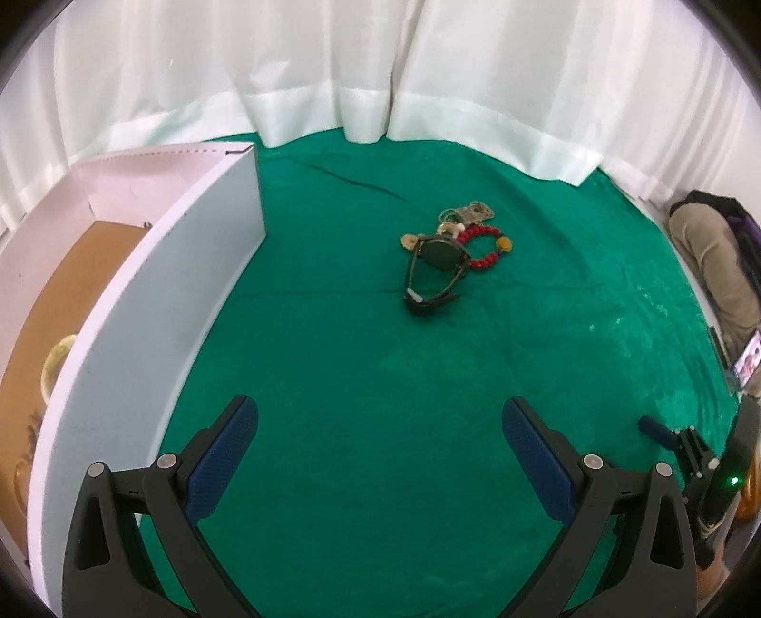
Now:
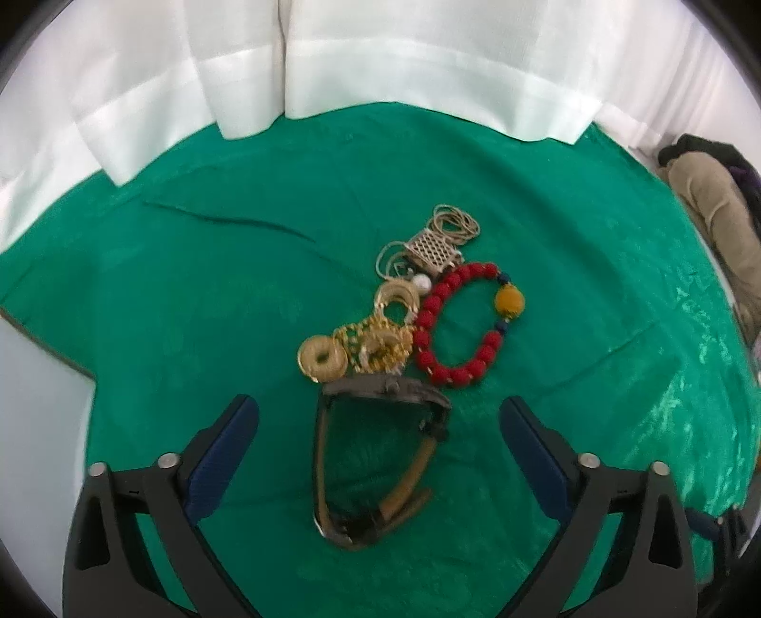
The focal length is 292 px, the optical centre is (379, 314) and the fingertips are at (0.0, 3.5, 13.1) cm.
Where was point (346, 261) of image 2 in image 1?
[423, 212]
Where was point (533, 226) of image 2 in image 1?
[526, 220]
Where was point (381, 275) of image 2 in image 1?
[441, 221]
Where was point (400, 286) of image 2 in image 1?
[450, 225]
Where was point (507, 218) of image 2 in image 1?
[511, 215]
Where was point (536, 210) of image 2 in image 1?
[530, 213]
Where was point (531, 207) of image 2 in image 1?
[527, 211]
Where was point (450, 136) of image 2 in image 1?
[486, 168]
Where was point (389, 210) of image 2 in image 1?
[447, 197]
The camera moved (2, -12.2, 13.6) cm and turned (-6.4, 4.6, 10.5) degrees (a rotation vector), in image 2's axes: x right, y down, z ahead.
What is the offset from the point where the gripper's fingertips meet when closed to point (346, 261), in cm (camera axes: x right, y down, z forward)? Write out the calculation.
In image 1: (423, 212)
Lens distortion: too large to triangulate
Estimated depth ≈ 16.1 cm
Right of the camera = (x - centre x) * depth / focal length = (346 - 379) * 16.1 / 292 = -1.8 cm
Down from the camera = (y - centre y) * depth / focal length = (261 - 314) * 16.1 / 292 = -2.9 cm
From the fingertips = (right, down, depth) - fingertips = (-1.8, -2.9, 16.1) - (0.0, 3.5, 13.1) = (-1.8, -6.4, 3.0) cm
Between the fingers? no
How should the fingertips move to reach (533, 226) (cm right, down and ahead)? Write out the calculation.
In image 1: (526, 220)
Lens distortion: too large to triangulate
Estimated depth ≈ 18.7 cm
Right of the camera ≈ 11.3 cm
Down from the camera ≈ -6.5 cm
From the fingertips = (right, down, depth) - fingertips = (11.3, -6.5, 18.7) - (0.0, 3.5, 13.1) = (11.3, -10.0, 5.6) cm
Between the fingers? no
